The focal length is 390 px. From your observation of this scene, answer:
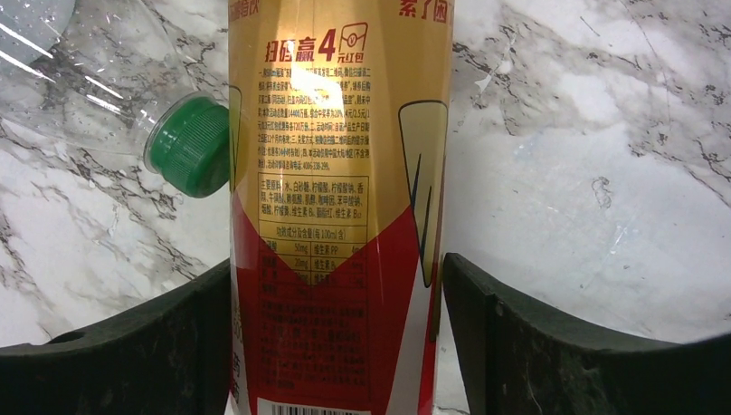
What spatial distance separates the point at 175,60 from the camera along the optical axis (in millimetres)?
161

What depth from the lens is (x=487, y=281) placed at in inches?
4.34

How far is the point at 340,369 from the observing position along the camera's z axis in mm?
101

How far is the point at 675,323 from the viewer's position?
156 mm

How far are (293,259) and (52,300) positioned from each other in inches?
6.79

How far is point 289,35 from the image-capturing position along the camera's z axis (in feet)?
0.300

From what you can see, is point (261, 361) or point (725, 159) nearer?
point (261, 361)

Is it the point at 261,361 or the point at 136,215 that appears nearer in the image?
the point at 261,361

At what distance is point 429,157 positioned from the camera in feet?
0.333

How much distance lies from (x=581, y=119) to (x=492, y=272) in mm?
68

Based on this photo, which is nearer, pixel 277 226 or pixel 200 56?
pixel 277 226

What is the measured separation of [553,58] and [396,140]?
0.086 m

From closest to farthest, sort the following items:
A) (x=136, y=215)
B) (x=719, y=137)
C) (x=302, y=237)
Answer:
(x=302, y=237) → (x=719, y=137) → (x=136, y=215)

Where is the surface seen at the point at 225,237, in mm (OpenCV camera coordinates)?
(-62, 14, 174)

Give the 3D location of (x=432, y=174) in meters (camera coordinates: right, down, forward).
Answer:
(0.018, -0.009, 0.103)

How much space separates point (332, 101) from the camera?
0.092 meters

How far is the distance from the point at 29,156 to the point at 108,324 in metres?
0.147

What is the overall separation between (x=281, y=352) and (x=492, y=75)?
4.72 inches

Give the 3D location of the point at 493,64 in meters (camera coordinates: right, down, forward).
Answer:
(0.048, -0.053, 0.146)

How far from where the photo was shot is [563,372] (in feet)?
0.201

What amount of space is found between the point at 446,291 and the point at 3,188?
0.211 metres

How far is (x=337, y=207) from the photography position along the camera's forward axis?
0.314 ft

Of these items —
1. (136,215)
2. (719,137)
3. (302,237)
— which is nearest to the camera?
(302,237)
